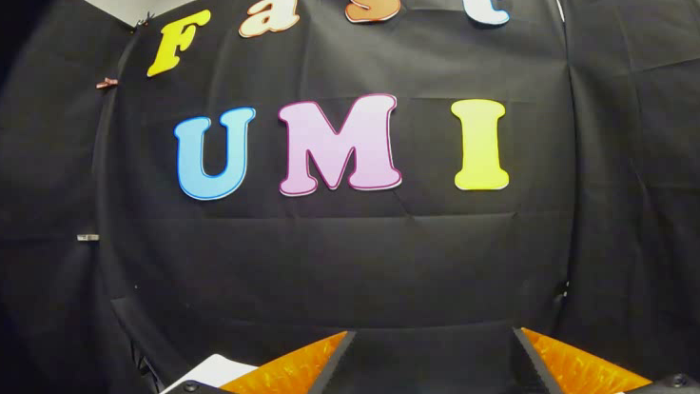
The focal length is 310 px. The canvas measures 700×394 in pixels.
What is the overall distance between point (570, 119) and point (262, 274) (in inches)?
43.96

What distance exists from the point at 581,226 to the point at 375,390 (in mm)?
920

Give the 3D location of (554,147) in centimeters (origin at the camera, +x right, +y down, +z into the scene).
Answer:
(60.2, -18.5, 78.3)

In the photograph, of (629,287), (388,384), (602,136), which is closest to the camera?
(629,287)

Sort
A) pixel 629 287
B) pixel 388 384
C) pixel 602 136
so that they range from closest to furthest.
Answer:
pixel 629 287, pixel 602 136, pixel 388 384

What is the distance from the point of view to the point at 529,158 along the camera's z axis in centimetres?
79.5

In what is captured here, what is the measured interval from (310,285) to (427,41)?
953 mm

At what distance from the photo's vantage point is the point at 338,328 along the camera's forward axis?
0.87 metres

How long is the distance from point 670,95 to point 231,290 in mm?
1434

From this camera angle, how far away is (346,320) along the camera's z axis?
2.848 feet

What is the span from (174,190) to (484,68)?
3.750ft

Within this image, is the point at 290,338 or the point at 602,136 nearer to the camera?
the point at 602,136

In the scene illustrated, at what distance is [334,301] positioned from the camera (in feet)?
2.87

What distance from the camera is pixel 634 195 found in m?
0.56

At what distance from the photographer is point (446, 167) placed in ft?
2.74

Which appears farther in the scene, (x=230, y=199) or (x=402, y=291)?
(x=230, y=199)

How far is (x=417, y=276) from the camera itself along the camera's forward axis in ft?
2.73

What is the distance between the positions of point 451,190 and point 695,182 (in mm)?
663

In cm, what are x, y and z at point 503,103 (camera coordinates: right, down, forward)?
(44.5, -33.5, 82.0)

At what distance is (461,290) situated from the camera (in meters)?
0.81

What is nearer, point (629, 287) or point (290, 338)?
point (629, 287)

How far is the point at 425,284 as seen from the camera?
82.9 centimetres

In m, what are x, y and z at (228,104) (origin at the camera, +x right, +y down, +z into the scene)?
(-0.441, -0.360, 0.989)
